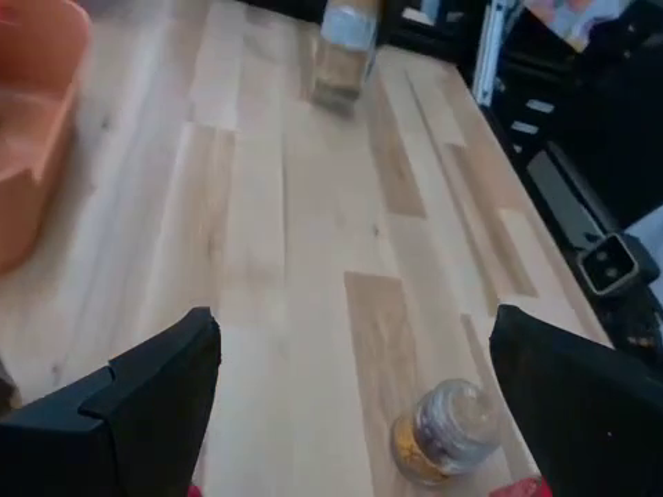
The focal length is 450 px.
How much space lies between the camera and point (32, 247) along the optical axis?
10.27 inches

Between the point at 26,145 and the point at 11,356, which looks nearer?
the point at 11,356

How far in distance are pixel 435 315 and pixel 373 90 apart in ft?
1.067

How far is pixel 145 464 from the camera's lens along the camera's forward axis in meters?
0.067

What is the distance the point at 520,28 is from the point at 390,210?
0.585 m

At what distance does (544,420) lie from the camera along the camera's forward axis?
0.086 meters

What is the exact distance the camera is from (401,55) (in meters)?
0.652

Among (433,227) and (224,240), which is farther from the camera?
(433,227)

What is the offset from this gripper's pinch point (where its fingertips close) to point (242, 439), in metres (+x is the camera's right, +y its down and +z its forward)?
(-0.052, 0.080, 0.121)

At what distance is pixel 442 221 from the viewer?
41.6cm

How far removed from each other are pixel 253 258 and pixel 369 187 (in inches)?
5.85

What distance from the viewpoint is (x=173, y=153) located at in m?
0.356

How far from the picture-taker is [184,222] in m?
0.313

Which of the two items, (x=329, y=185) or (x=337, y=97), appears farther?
(x=337, y=97)

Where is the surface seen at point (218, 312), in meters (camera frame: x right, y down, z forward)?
(-0.070, 0.040, 0.275)

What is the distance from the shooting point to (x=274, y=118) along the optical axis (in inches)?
17.29

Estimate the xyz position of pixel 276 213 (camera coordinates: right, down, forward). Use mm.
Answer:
(-43, -28, 351)

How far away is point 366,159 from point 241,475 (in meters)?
0.312

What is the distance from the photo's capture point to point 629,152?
6.991 feet

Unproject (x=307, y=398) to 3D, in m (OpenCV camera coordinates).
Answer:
(-0.014, 0.087, 0.258)

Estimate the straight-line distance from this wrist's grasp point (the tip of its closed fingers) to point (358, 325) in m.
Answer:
0.198

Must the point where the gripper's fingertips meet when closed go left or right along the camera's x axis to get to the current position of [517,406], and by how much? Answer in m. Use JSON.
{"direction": "right", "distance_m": 0.033}

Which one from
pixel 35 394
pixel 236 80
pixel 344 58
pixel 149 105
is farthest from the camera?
pixel 236 80

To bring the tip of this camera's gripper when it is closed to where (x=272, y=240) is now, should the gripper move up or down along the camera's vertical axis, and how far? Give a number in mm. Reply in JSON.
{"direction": "up", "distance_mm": 26}

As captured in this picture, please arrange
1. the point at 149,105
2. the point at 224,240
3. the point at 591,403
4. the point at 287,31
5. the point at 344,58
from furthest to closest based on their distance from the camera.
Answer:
the point at 287,31, the point at 344,58, the point at 149,105, the point at 224,240, the point at 591,403

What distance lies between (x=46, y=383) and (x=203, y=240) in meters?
0.130
